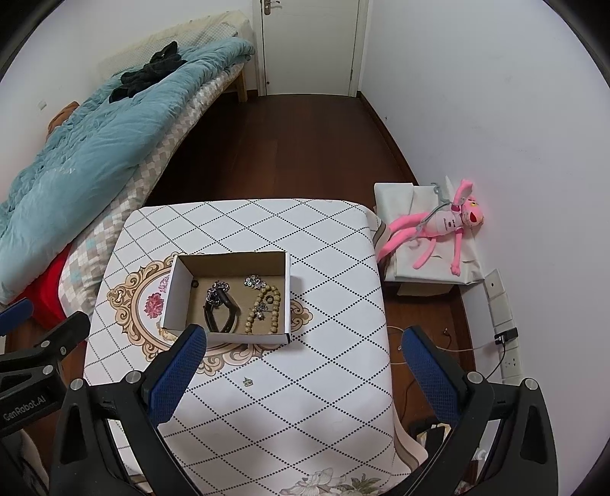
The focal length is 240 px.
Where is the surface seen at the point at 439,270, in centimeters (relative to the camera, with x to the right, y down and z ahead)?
(44.4, 3.7, 67.6)

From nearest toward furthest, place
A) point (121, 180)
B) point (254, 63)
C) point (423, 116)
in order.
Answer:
point (121, 180) < point (423, 116) < point (254, 63)

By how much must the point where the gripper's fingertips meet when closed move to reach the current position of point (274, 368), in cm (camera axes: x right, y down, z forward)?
(-4.4, 12.2, 18.5)

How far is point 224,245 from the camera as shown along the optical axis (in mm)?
420

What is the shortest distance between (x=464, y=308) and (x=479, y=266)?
0.186 m

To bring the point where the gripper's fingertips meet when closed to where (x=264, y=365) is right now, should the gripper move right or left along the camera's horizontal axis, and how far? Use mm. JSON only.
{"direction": "left", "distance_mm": 59}

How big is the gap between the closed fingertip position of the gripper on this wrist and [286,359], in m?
0.223

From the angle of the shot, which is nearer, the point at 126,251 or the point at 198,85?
the point at 126,251

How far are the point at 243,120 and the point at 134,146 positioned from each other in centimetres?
128.2

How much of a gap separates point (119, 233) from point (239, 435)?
53.5 centimetres

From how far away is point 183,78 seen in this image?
729mm

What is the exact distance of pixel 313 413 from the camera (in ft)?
0.920

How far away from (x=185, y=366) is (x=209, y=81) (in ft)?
4.598

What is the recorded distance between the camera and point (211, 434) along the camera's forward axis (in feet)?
0.835

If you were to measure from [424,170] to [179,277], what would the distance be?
1.107m

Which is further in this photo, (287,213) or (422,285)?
(422,285)

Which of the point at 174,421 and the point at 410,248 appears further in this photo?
the point at 410,248

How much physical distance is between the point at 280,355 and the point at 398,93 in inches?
58.45

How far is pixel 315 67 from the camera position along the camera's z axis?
156.5cm

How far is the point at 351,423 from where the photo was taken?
0.272 meters

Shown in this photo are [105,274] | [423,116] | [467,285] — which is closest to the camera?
[105,274]

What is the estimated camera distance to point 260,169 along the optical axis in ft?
3.923

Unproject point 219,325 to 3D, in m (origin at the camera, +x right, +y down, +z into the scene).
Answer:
(-0.131, 0.103, 0.341)

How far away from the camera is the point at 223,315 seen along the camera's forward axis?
1.152 feet

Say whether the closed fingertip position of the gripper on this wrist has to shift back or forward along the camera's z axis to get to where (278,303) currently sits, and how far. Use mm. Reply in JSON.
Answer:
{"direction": "forward", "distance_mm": 230}

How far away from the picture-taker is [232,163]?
1.231 metres

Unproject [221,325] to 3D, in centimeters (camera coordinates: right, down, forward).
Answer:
(-12.8, 10.3, 34.1)
